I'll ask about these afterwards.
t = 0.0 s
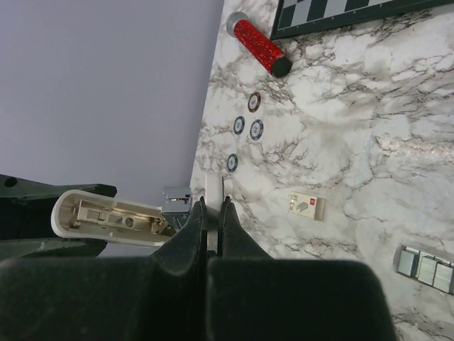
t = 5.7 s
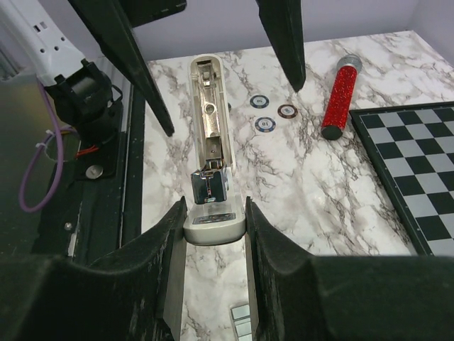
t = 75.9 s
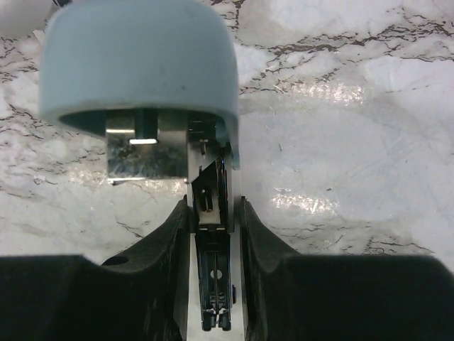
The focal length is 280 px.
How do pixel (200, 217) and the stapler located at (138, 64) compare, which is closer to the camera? The stapler located at (138, 64), I think.
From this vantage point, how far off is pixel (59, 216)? Pixel (59, 216) sits about 16.4 cm away.
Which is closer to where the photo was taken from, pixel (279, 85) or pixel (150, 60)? Pretty sure it's pixel (150, 60).
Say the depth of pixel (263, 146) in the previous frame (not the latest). Looks like 51.1 cm.
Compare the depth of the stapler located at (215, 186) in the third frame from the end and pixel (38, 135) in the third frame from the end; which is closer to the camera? Going with the stapler located at (215, 186) in the third frame from the end.
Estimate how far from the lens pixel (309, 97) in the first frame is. It's 42.4 cm away.
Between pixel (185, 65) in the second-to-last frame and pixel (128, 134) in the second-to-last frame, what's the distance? Just about 24.1 cm.
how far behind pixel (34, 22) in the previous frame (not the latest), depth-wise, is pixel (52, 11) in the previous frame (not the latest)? About 24.7 cm.
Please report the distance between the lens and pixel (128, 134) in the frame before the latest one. Depth: 54.5 cm.
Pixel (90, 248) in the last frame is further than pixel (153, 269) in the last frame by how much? Pixel (90, 248) in the last frame is 10.2 cm farther back.
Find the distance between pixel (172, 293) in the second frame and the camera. About 10.0 cm from the camera.
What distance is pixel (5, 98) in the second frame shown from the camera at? About 61.4 cm from the camera.
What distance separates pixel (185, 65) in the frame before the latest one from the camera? Somewhere near 67.2 cm.
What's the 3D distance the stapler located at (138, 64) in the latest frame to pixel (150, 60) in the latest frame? Roughly 0.3 cm.
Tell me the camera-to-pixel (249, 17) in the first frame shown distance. 60.6 cm from the camera.
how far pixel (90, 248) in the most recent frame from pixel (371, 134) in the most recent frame The distance is about 17.3 cm.
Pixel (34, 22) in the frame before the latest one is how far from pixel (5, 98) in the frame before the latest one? Around 35.2 cm, point to point.
